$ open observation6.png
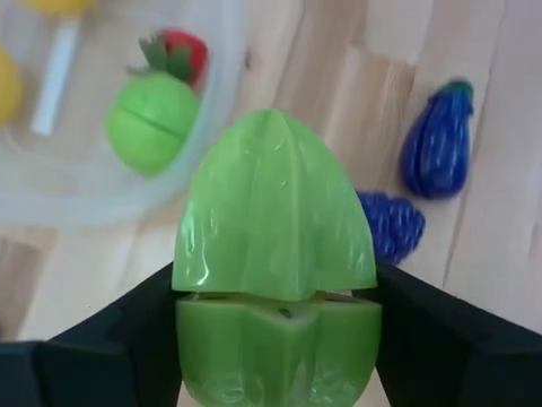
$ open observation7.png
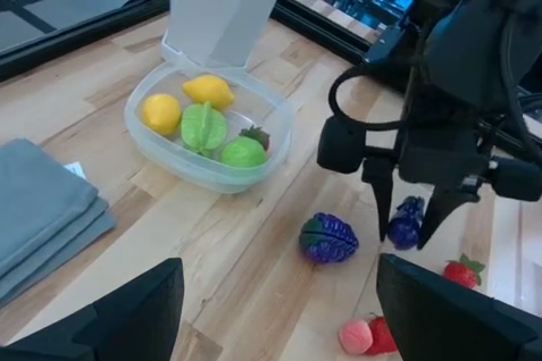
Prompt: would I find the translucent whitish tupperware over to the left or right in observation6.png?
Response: Left.

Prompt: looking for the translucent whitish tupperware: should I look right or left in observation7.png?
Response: Left.

